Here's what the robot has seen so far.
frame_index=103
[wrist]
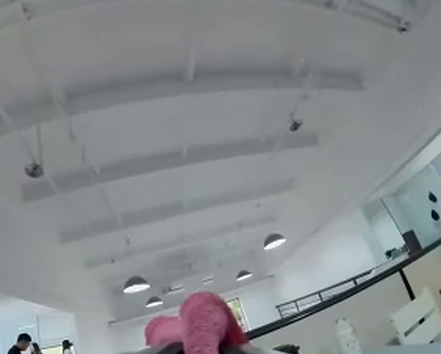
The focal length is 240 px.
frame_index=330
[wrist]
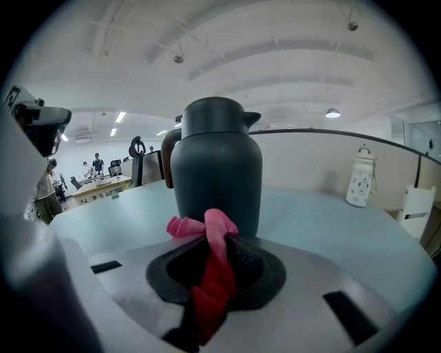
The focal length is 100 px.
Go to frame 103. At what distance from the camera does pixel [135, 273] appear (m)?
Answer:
6.01 m
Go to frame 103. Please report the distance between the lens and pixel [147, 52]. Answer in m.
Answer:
2.32 m
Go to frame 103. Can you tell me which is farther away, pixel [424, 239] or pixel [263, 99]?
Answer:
pixel [424, 239]
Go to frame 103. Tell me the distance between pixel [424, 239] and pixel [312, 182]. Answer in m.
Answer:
2.93 m
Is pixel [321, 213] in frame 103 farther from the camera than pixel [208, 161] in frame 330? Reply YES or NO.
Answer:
YES
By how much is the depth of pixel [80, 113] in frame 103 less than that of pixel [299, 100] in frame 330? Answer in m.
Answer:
0.93 m
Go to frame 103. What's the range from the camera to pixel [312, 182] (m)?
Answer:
5.34 m
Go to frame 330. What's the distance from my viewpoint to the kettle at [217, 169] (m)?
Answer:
0.10 m
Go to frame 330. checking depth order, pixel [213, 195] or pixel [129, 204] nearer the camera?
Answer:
pixel [213, 195]
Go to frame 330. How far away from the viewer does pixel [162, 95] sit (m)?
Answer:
2.22 m
